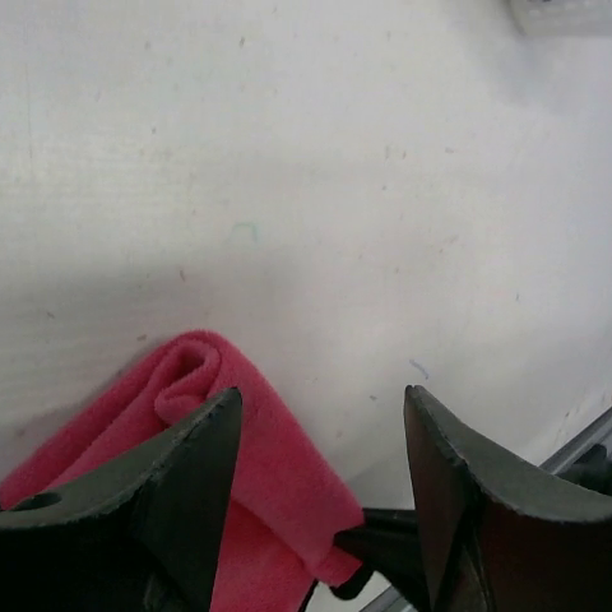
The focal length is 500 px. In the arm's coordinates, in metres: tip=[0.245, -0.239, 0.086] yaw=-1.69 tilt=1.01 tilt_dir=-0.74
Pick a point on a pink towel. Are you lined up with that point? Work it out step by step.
Pink towel: at (290, 504)
Spot straight below the gripper: (223, 364)
Error right in the image ~ 0.028 m
Error up in the image ~ -0.063 m
Image right, in the arm's axes = (cos(yaw), sin(yaw)) = (cos(-1.69), sin(-1.69)) = (-0.119, -0.993)
Image up, in the arm's axes = (-sin(yaw), cos(yaw)) = (0.993, -0.119)
Move = error right * image right + error up * image up = 0.028 * (-0.119, -0.993) + (-0.063) * (0.993, -0.119) = (-0.066, -0.020) m
Target = tip + move = (0.245, -0.239) + (-0.066, -0.020) = (0.179, -0.259) m
Length of the move = sqrt((-0.066)**2 + (-0.020)**2) = 0.069 m
Lined up (within 0.02 m)? 0.069 >= 0.02, so no
